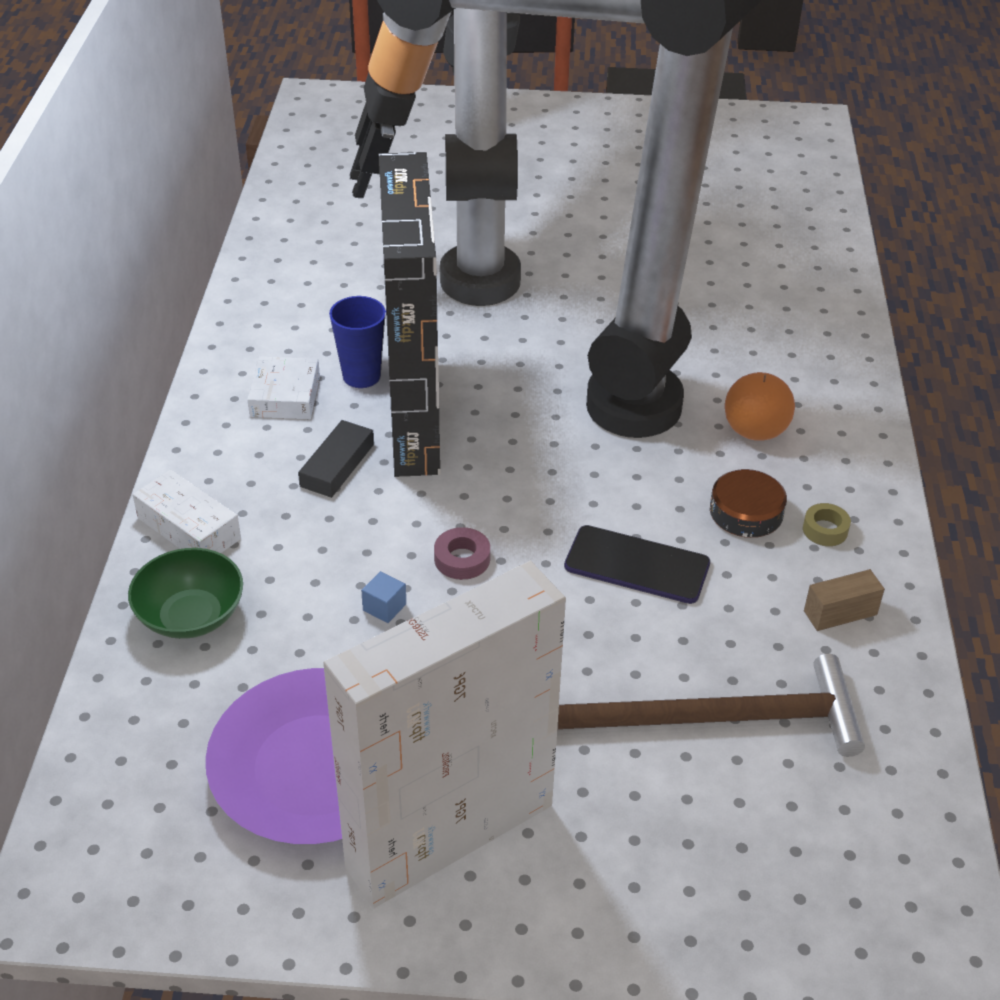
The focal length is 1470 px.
Operator: Could you figure out which of the box @ (446,730) and the block @ (336,458) is farther away?
Robot: the block
Operator: Give me the depth of the can @ (748,503).
Robot: about 1.7 metres
Operator: Compared with pixel (455,747), is pixel (355,306) farther from the camera?
Robot: yes
Operator: Does the camera see pixel (139,517) at a greater distance than pixel (428,89)?
Robot: no
Operator: please estimate depth for pixel (438,543)
Robot: about 1.6 metres
Operator: How far is the can @ (748,503) located from the block @ (336,458)?
Robot: about 0.5 metres
Operator: Work out how far pixel (702,47) is from the camera's viewpoint.
Robot: about 1.4 metres
